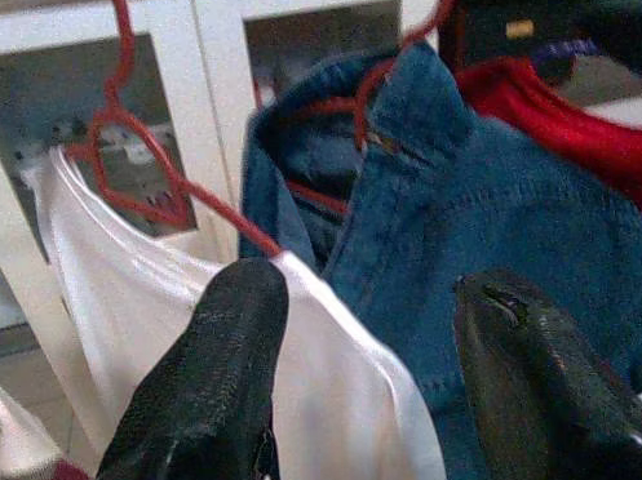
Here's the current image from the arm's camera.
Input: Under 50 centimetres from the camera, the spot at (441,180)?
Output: yes
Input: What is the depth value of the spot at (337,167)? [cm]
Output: 33.2 centimetres
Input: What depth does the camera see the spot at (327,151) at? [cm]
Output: 33.7 centimetres
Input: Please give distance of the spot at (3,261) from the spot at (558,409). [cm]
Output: 88.4 centimetres
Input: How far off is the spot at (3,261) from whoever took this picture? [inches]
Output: 31.0 inches
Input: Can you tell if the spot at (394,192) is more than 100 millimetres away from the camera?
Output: yes
